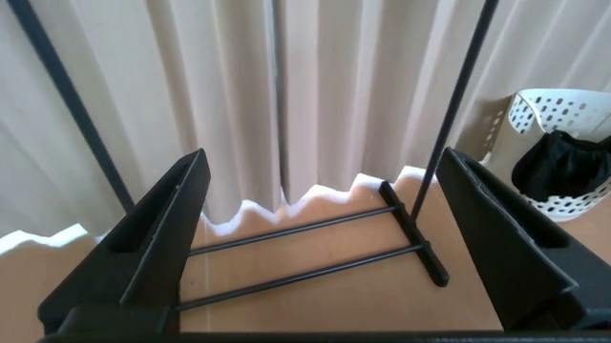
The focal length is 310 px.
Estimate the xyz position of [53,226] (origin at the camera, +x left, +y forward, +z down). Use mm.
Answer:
(810, 1028, 181)

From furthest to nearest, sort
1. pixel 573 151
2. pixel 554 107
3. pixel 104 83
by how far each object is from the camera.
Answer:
pixel 554 107, pixel 573 151, pixel 104 83

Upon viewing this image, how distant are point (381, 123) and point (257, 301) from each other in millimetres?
672

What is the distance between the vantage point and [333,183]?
1141mm

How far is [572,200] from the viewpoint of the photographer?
3.143 feet

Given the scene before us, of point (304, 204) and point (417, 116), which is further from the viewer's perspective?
point (304, 204)

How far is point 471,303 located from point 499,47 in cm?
75.1

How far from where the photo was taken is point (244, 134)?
3.029 ft

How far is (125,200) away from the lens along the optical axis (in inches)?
26.40

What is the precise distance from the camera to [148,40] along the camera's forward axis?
27.69 inches

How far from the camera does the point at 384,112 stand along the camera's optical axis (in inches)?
39.59

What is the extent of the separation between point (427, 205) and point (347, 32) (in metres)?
0.695

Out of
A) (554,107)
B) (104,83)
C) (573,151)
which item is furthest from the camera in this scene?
(554,107)

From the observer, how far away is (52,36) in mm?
666

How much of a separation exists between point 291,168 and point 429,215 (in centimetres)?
53.0

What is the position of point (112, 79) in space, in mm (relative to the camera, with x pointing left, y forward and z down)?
(433, 719, -212)

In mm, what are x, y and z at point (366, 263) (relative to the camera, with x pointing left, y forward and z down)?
(-201, 968, 284)

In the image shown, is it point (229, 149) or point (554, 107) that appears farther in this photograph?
point (554, 107)

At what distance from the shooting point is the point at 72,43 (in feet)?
2.184

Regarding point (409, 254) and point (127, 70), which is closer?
point (127, 70)

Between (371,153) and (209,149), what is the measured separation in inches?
22.50

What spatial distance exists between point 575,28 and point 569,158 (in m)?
0.417

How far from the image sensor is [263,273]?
955 millimetres
